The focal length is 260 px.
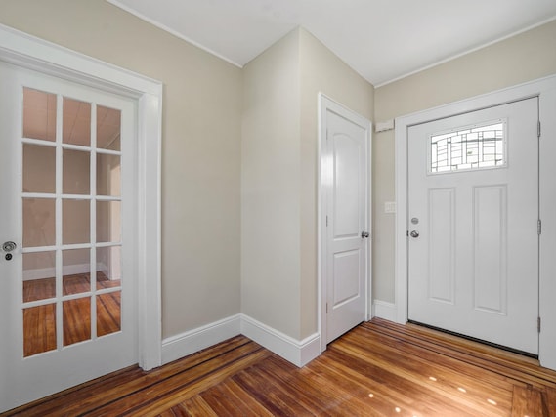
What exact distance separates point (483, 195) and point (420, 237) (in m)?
0.62

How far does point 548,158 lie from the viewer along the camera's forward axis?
2039 millimetres

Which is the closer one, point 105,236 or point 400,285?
point 105,236

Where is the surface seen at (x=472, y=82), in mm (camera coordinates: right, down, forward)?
(1696, -1106, 2367)

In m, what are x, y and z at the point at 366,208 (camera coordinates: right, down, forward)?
(0.93, 0.00, 2.79)

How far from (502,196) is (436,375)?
1.52m

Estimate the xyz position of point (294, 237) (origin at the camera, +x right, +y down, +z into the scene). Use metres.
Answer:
(0.12, 0.23, 2.03)

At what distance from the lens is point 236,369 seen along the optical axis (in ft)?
6.18

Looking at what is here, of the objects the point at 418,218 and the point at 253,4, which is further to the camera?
the point at 418,218

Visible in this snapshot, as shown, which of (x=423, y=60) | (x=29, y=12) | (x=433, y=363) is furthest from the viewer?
(x=423, y=60)

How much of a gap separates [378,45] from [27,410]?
3550 mm

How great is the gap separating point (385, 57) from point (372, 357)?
2.62 metres

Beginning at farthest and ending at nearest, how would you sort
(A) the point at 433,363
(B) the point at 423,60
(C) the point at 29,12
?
(B) the point at 423,60
(A) the point at 433,363
(C) the point at 29,12

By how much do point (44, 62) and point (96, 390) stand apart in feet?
6.68

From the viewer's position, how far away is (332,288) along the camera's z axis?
91.7 inches

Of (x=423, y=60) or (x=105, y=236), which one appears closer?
(x=105, y=236)

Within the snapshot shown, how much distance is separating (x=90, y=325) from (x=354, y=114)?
9.24ft

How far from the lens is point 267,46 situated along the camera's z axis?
7.32ft

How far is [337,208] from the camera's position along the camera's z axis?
2406 millimetres

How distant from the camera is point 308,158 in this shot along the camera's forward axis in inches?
81.6

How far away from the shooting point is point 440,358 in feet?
6.92

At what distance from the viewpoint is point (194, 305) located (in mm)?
2116

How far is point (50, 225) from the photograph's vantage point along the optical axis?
1536mm
